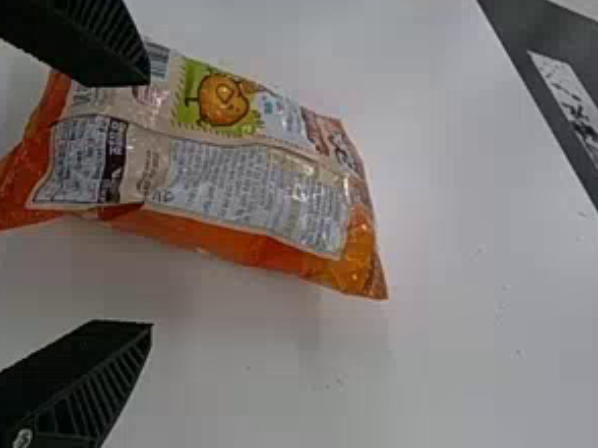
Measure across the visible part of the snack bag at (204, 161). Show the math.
Physical size ≈ 20.0 cm
Opposite edges: (24, 135), (366, 186)
Size in the image = √((366 - 24)² + (186 - 135)²) = 346 px
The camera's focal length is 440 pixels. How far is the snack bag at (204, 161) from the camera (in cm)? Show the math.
Distance = focal length × physical size / size in the image = 440 × 20.0 / 346 = 25.4 cm
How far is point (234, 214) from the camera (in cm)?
23.7
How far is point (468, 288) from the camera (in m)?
0.36
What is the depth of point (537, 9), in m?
3.24
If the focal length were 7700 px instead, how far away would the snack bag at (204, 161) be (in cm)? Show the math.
Distance = focal length × physical size / size in the image = 7700 × 20.0 / 346 = 445.1 cm
